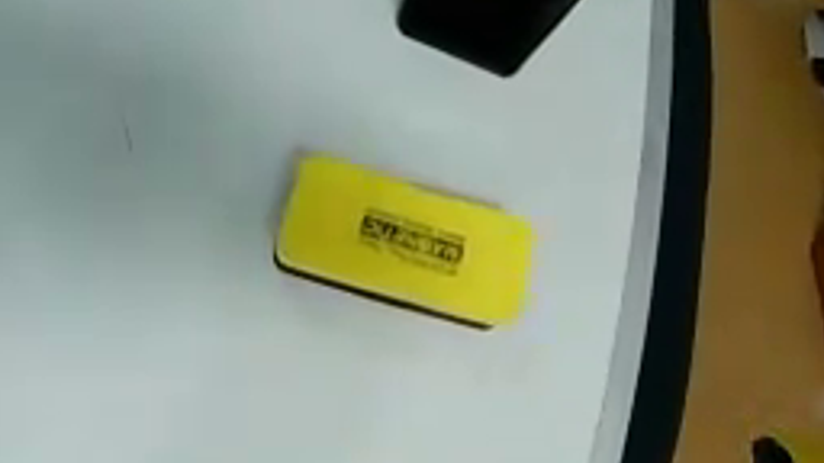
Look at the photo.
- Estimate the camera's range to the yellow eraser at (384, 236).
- about 28.4 centimeters
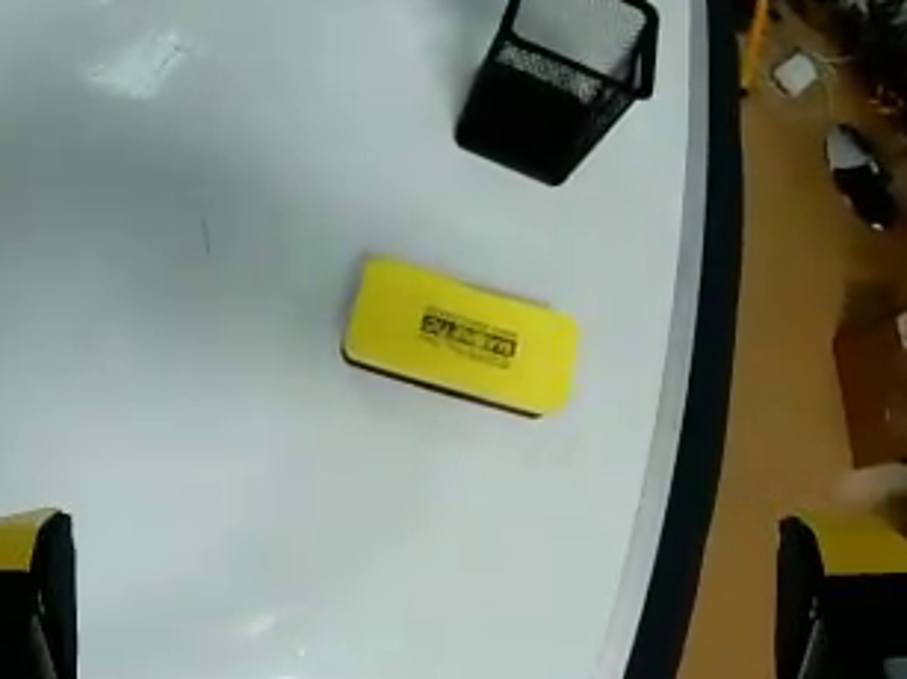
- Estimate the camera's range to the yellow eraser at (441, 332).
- about 28.4 centimeters
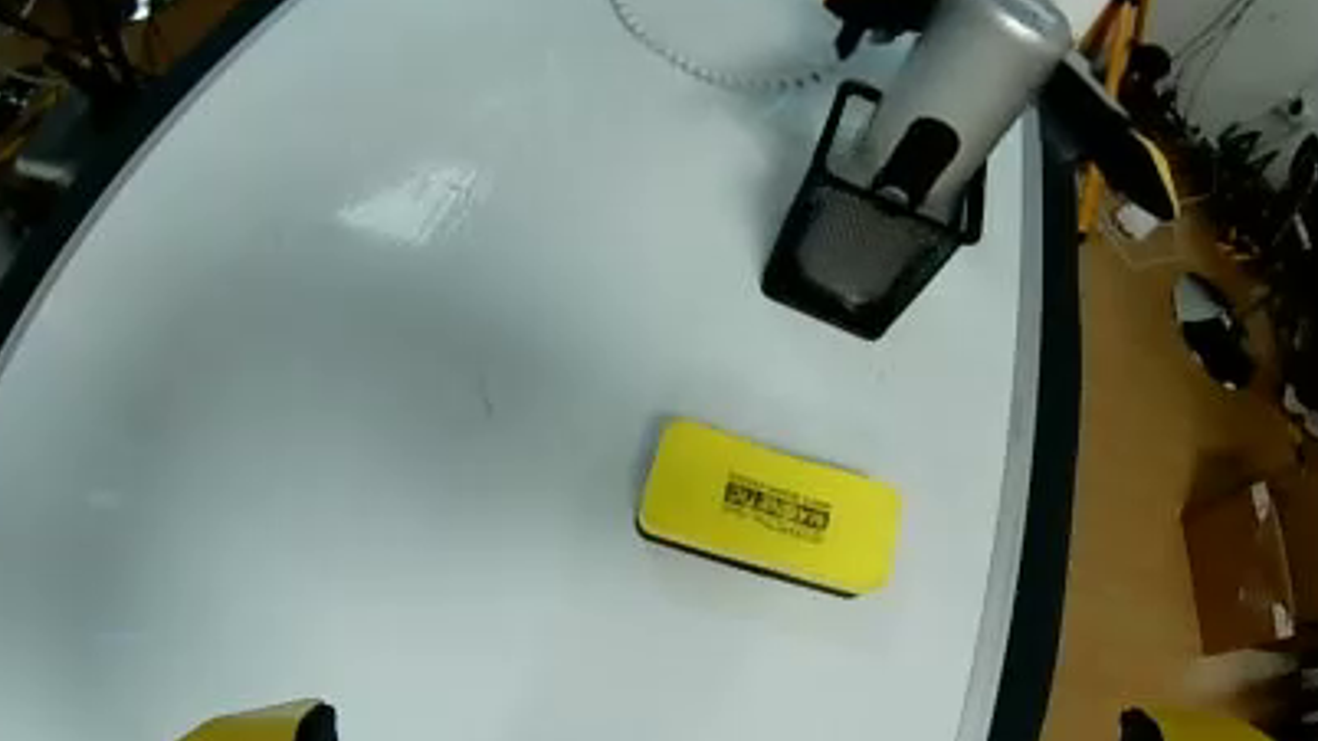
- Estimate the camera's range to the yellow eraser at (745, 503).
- about 28.4 centimeters
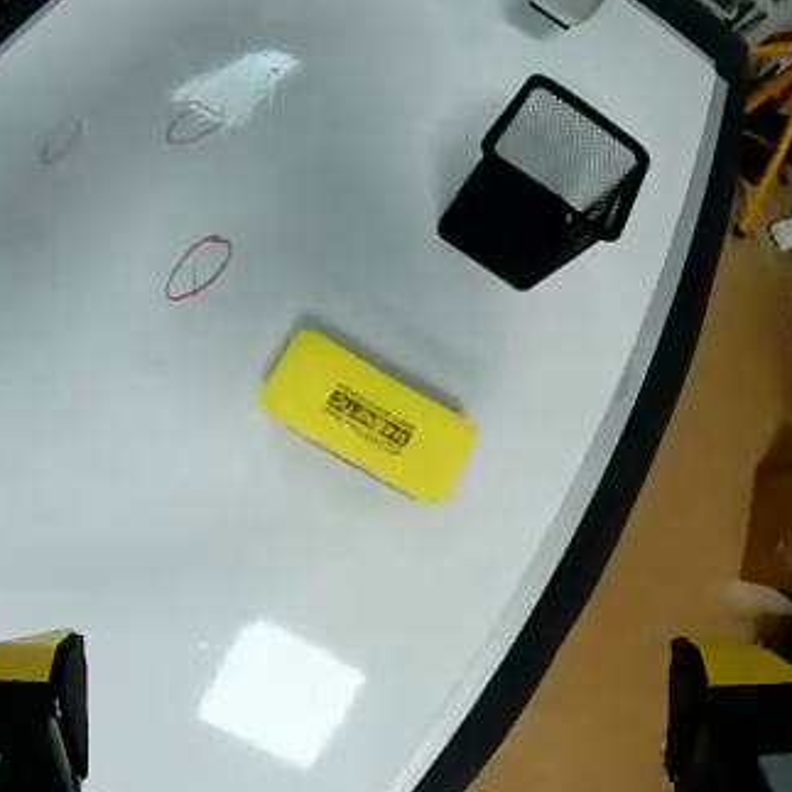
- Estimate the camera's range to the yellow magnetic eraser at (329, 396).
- about 26.2 centimeters
